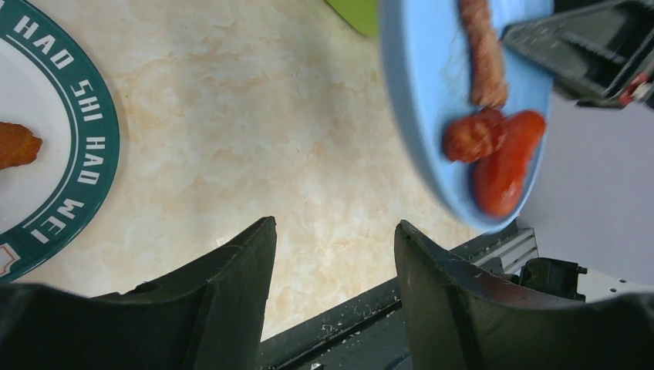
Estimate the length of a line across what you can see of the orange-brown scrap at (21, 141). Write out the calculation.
True size ≈ 2.5 cm
Opposite edges: (21, 125), (21, 165)
Size in pixels = 165 - 125 = 40 px
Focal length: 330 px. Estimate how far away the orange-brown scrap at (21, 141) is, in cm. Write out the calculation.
Distance = focal length · true size / size in pixels = 330 · 2.5 / 40 = 20.6 cm
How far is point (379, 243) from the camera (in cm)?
43.2
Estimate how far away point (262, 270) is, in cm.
12.2
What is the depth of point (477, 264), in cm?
58.9
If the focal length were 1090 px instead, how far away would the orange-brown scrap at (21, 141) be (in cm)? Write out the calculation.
Distance = focal length · true size / size in pixels = 1090 · 2.5 / 40 = 68.1 cm
